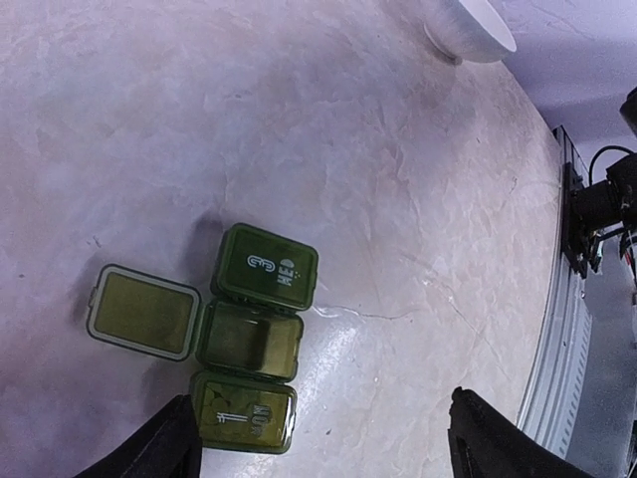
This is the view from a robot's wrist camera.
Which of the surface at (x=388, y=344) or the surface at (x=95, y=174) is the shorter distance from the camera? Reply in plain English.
Weighing the surface at (x=388, y=344) against the surface at (x=95, y=174) for camera distance, the nearer is the surface at (x=95, y=174).
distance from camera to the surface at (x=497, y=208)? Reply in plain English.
The surface at (x=497, y=208) lies at roughly 11.3 inches from the camera.
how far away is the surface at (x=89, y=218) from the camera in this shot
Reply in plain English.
Along the camera's viewing axis, the surface at (x=89, y=218) is 5.0 inches out.
